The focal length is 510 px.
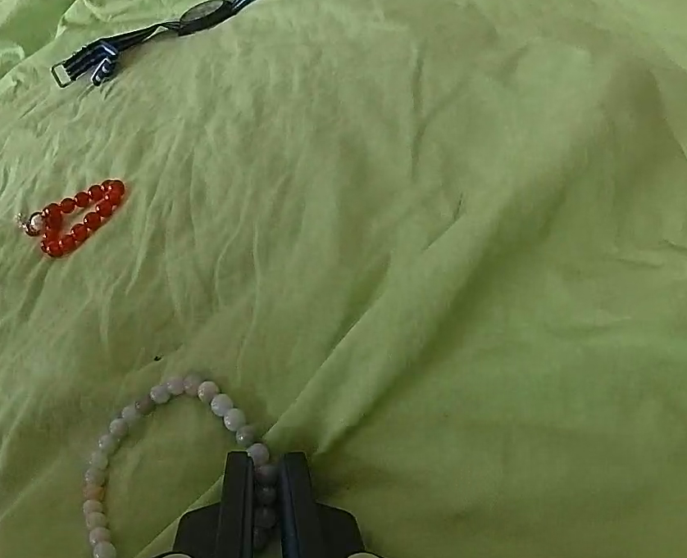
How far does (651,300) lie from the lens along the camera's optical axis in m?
0.109

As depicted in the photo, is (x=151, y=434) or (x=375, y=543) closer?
(x=375, y=543)

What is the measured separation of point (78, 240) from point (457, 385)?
0.174m

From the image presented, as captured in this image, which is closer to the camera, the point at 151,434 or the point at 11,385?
the point at 151,434

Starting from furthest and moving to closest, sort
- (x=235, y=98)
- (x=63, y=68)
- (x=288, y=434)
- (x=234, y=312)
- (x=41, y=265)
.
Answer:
(x=63, y=68) → (x=235, y=98) → (x=41, y=265) → (x=234, y=312) → (x=288, y=434)

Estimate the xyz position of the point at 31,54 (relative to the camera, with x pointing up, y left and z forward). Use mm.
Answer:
(254, 318, 425)

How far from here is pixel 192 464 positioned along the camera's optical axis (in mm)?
117

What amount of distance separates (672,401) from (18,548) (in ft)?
0.578

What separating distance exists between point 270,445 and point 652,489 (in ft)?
0.292

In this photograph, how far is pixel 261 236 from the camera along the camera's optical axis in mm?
165

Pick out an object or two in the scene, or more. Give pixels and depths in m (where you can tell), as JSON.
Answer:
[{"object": "pale green-white beaded bracelet", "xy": [129, 423]}, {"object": "wrinkled lime-green bed sheet", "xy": [514, 182], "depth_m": 0.136}]

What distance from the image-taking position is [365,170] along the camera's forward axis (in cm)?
16.8

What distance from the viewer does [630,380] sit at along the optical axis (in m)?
0.099

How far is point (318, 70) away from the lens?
0.224m

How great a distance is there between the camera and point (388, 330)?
0.125 m

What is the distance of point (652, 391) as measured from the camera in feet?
0.316

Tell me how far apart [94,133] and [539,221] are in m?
0.247

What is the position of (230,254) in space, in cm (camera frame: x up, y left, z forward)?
(0.8, 3.7, 16.5)
